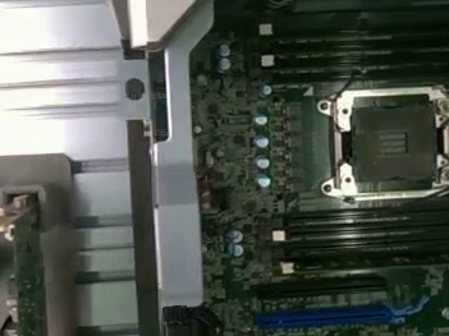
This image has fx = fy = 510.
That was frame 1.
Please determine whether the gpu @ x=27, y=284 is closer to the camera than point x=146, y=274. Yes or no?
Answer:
Yes.
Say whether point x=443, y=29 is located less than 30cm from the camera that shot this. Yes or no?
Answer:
No.
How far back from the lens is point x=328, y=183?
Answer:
35cm.
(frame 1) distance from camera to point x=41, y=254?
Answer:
32cm.
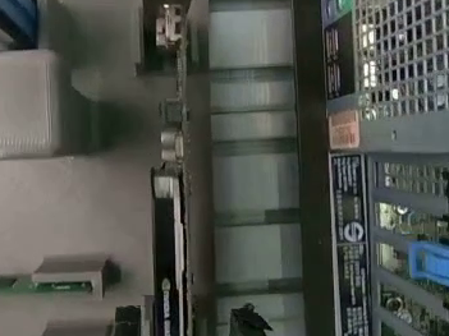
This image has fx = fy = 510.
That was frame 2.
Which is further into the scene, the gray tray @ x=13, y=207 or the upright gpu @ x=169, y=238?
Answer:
The gray tray.
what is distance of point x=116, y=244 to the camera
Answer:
27cm.
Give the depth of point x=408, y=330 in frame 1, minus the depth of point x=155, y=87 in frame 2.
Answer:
10cm.
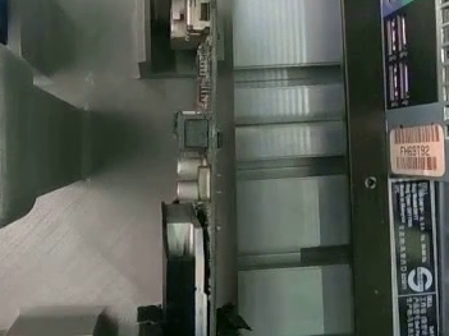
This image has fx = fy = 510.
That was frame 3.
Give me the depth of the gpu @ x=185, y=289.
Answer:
13cm.
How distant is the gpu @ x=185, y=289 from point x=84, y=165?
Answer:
9cm.
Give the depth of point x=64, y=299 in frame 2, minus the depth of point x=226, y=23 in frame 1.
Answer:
-8cm.
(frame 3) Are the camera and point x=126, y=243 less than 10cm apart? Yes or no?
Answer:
No.
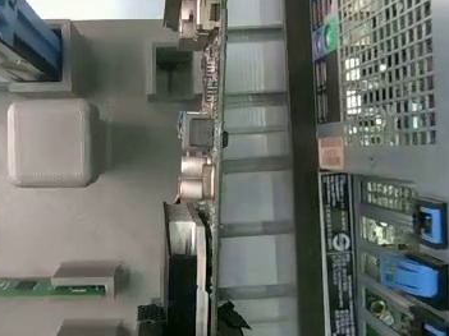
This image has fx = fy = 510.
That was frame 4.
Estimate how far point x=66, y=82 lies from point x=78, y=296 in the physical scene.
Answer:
12cm.
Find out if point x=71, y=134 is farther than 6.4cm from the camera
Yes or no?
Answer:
Yes.
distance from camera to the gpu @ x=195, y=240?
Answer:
14cm.
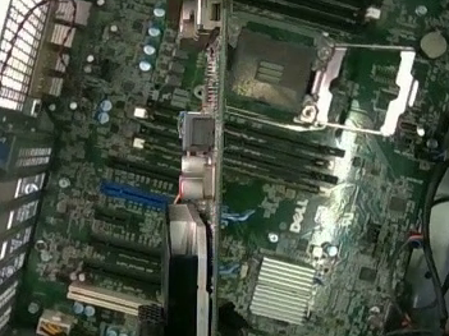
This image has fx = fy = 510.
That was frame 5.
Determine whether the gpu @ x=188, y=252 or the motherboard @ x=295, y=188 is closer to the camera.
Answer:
The gpu.
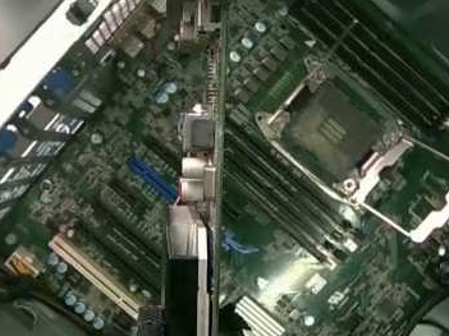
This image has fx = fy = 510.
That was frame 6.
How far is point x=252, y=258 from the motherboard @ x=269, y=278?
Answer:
2cm.
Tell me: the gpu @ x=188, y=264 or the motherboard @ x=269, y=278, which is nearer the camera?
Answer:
The gpu.
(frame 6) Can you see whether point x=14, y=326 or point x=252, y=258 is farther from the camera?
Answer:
Point x=252, y=258.
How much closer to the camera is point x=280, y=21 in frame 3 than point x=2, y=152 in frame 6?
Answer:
3cm.
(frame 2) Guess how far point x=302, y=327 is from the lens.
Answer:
29cm.
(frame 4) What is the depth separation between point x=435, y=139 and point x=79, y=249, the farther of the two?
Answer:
12cm.
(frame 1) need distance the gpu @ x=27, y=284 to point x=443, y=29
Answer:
32cm.
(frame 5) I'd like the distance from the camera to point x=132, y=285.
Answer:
38cm.
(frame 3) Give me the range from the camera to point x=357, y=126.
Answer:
21cm.
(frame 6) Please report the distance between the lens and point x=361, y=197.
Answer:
38cm.
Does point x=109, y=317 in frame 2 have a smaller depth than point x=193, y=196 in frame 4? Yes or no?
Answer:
No.
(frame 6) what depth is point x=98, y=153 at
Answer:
37cm.
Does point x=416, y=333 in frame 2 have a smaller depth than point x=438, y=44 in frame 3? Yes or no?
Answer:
No.
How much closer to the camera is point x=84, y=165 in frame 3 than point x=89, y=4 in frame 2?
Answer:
6cm.
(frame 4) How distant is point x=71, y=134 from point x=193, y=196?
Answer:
5cm.
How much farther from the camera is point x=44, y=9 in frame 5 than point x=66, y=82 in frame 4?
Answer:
7cm.
